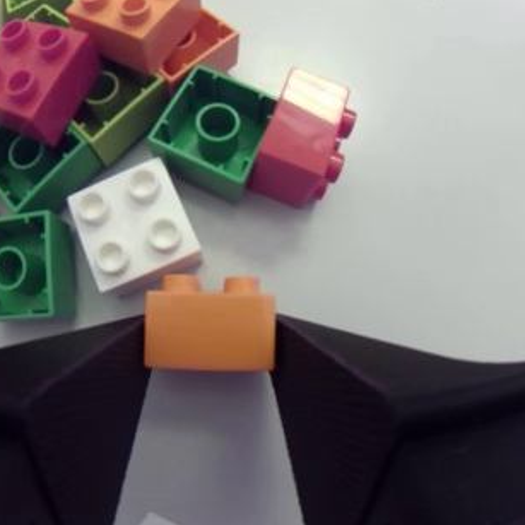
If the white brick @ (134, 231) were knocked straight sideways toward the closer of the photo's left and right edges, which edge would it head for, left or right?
Left.
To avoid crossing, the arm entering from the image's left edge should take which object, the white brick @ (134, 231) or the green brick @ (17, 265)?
The green brick.
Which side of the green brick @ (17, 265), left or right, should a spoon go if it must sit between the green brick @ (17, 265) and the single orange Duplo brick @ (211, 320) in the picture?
Right.
